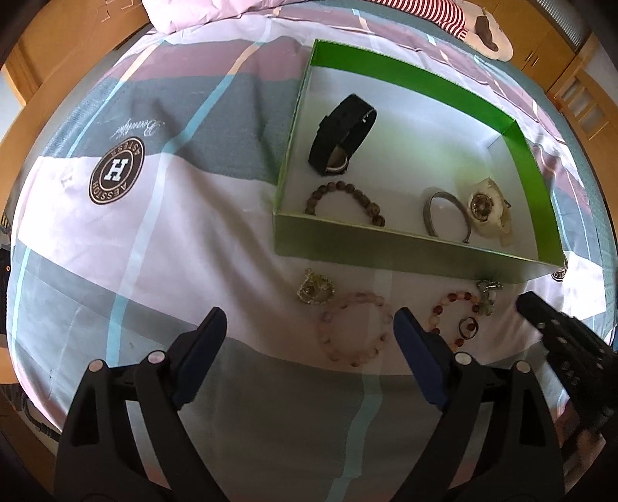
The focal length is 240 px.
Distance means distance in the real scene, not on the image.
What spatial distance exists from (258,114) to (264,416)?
0.888 ft

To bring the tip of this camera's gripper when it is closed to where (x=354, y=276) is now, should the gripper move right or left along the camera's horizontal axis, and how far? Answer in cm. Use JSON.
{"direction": "right", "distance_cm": 3.5}

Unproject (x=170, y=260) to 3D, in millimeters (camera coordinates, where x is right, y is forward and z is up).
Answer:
(-108, 163, -12)

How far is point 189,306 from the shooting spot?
155 mm

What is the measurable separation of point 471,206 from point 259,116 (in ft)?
0.774

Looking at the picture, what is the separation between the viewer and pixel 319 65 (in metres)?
0.199

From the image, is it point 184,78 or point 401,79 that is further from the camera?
point 184,78

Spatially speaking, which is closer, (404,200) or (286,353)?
(286,353)

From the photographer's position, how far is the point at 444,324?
0.173 metres

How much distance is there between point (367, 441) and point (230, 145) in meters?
0.282

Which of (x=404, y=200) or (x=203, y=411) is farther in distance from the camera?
(x=404, y=200)

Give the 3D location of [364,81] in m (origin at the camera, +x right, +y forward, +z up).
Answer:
(0.061, 0.212, 0.181)

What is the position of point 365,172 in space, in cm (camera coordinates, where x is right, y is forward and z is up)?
(5.2, 20.7, 6.8)

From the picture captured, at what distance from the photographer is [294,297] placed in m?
0.167

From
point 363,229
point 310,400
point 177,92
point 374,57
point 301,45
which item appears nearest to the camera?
point 363,229

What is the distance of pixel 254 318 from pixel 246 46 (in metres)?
0.383

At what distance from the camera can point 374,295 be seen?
6.86 inches

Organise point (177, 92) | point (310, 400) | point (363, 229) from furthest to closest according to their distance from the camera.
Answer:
point (177, 92)
point (310, 400)
point (363, 229)

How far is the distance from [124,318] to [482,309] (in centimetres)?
32.0

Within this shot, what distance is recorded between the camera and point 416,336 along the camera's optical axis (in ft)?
0.282

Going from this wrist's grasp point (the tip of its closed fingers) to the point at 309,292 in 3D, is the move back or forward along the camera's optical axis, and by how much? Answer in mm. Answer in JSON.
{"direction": "forward", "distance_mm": 37}

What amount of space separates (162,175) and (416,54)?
0.504 metres

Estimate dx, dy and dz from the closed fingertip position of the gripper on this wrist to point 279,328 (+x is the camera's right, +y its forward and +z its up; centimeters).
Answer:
(-2.0, 2.8, -2.3)

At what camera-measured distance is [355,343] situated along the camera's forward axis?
161mm

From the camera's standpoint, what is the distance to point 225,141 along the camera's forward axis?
7.94 inches

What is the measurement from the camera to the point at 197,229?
168 mm

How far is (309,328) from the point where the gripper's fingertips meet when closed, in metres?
0.039
